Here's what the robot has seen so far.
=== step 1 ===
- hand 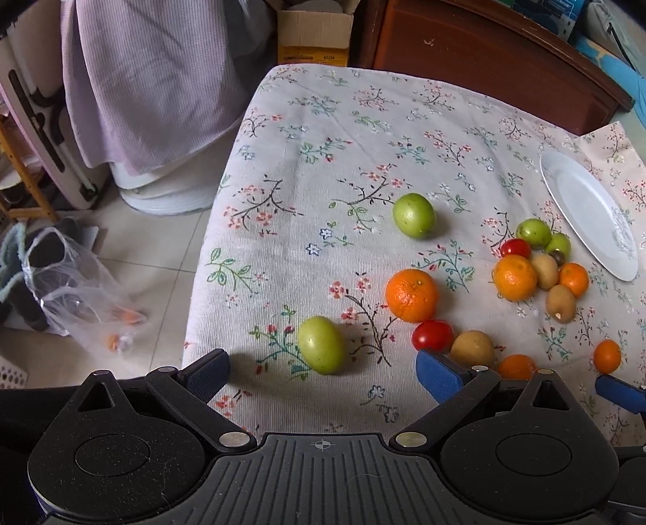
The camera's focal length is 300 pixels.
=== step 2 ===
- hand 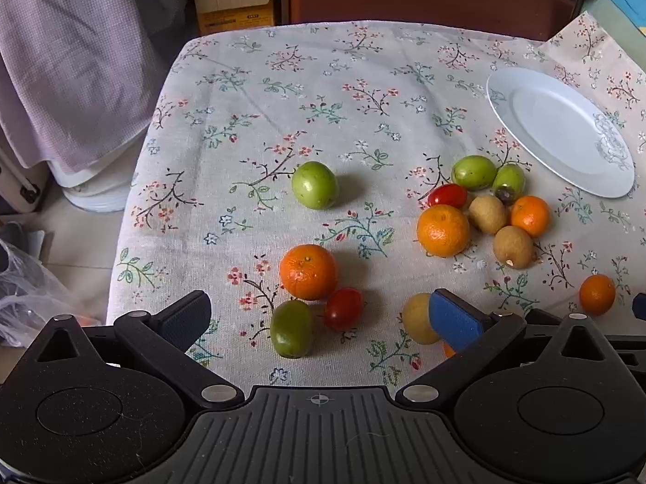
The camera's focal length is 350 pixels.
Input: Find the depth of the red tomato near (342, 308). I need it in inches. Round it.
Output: 7 inches
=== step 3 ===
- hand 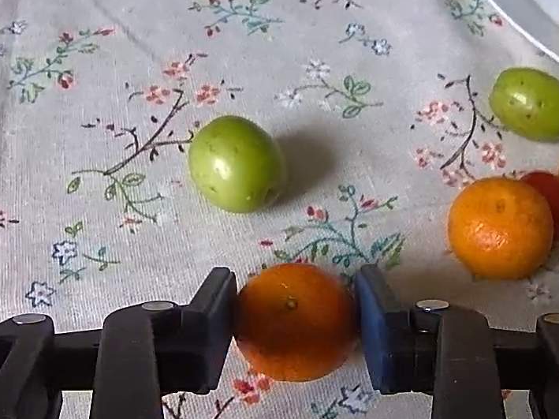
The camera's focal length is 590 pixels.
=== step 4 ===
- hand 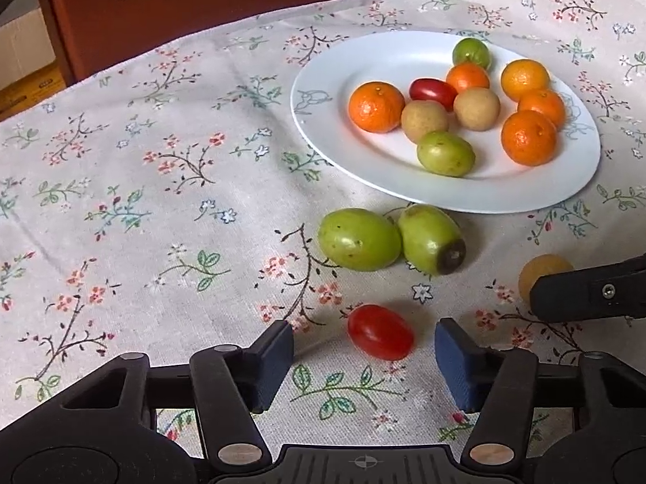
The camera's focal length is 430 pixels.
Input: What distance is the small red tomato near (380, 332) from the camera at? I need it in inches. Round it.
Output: 6 inches
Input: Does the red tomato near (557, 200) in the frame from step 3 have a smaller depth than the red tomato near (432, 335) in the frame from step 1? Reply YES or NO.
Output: NO
